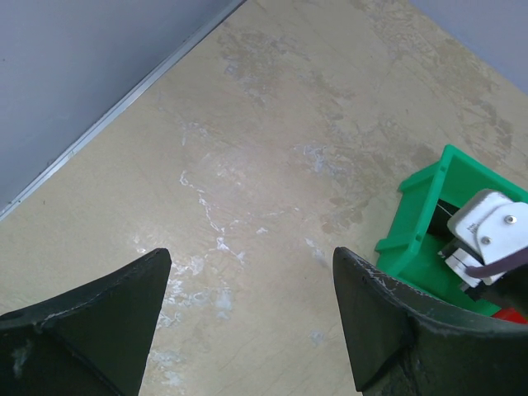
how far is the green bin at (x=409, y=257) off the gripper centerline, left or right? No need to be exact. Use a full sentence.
The lateral move that lines the hand up with the green bin at (x=409, y=257) is 15 centimetres to the right.
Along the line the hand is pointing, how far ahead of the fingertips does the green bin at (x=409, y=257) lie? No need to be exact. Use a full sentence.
The forward distance from the fingertips along the approach axis to the green bin at (x=409, y=257) is 9 centimetres.
